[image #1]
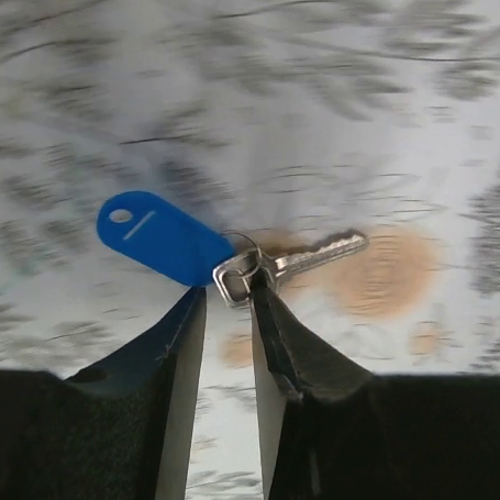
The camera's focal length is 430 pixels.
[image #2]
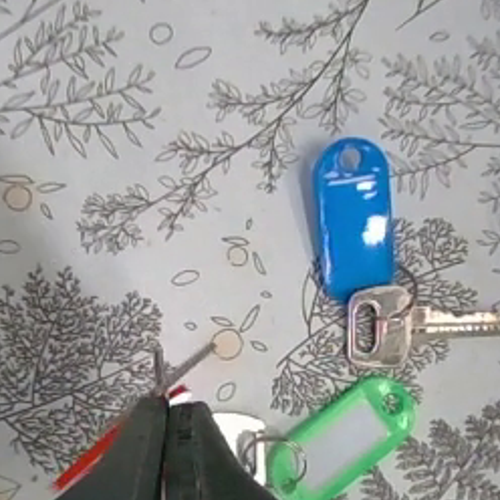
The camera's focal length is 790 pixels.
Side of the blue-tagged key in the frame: right.
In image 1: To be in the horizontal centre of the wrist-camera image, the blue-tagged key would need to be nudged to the right.
